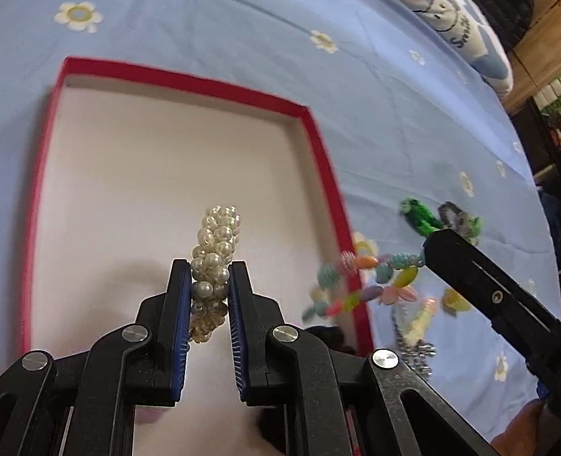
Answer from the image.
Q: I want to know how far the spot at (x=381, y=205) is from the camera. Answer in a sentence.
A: The distance between the lens and the spot at (x=381, y=205) is 33.2 centimeters.
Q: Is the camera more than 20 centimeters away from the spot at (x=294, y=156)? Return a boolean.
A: True
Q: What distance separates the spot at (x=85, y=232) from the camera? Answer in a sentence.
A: From the viewpoint of this photo, the spot at (x=85, y=232) is 16.6 centimeters away.
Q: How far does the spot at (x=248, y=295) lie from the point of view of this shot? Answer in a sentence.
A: The spot at (x=248, y=295) appears at a camera distance of 10.0 centimeters.
